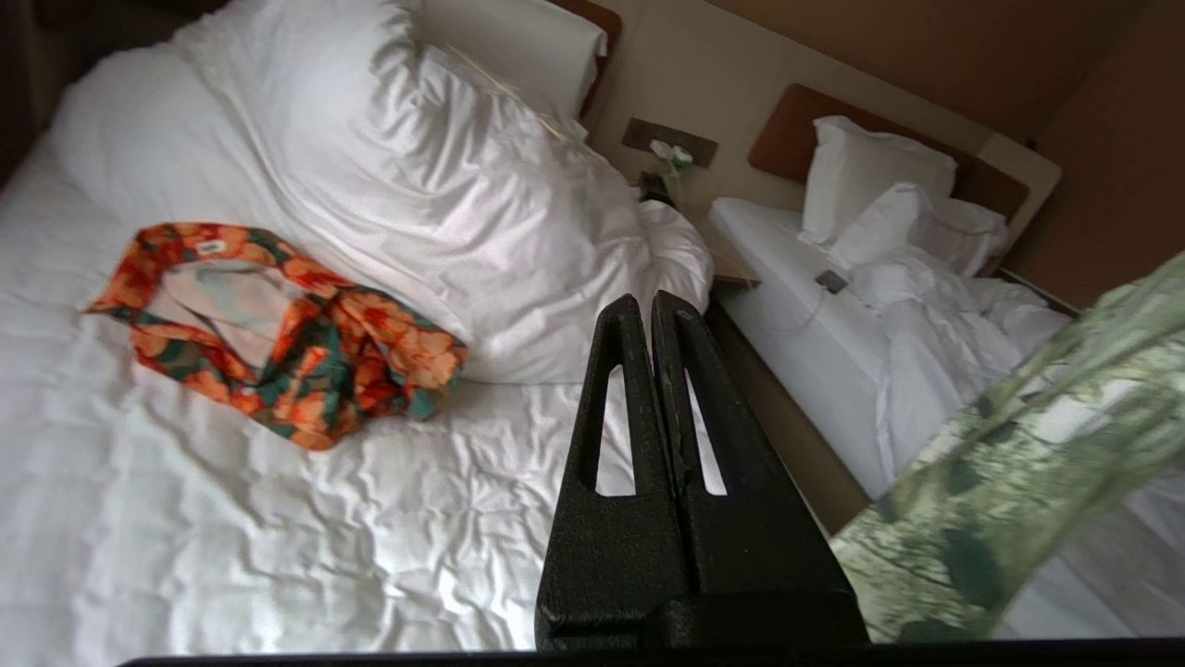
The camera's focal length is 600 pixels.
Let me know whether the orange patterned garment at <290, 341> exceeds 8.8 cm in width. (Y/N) Y
